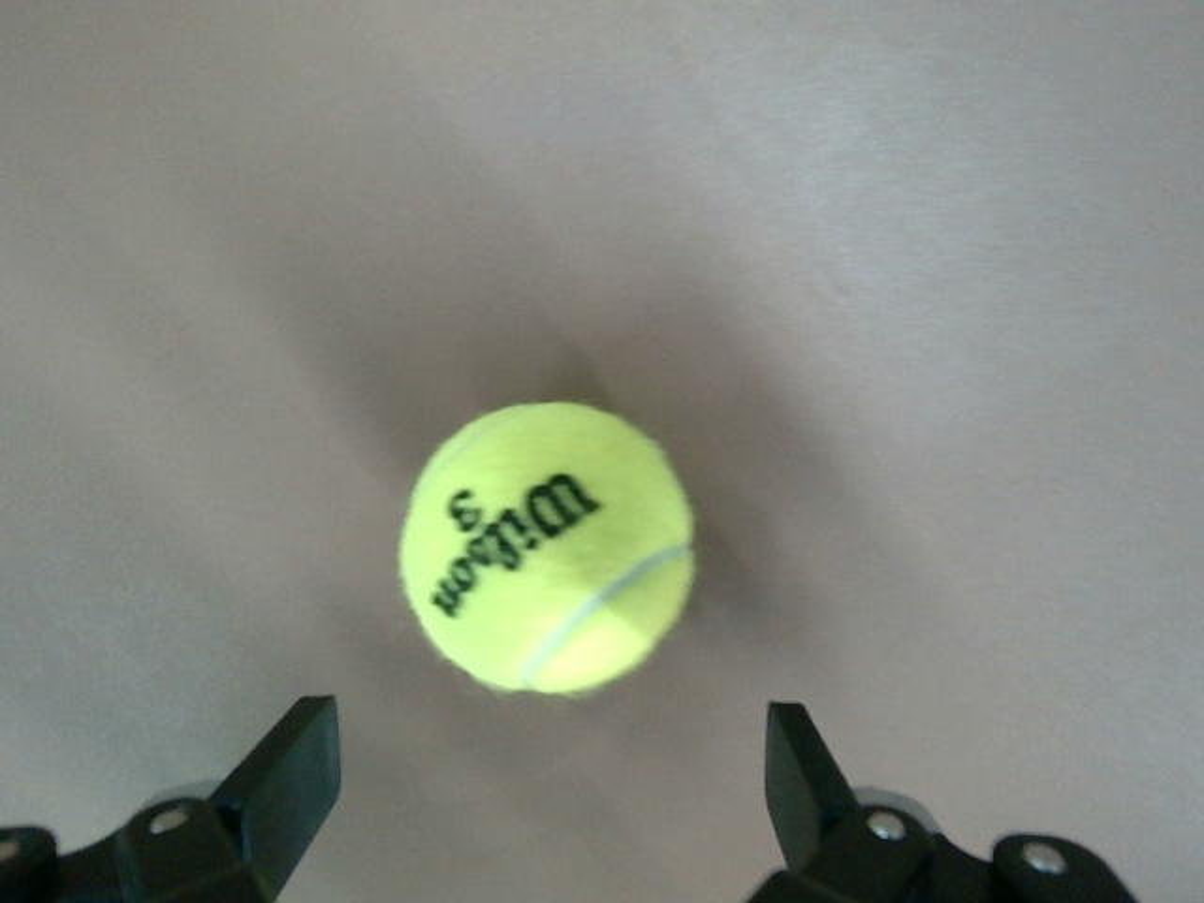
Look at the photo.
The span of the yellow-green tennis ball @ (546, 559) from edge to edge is 6.2 cm.
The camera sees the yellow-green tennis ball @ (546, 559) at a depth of 14.2 cm.
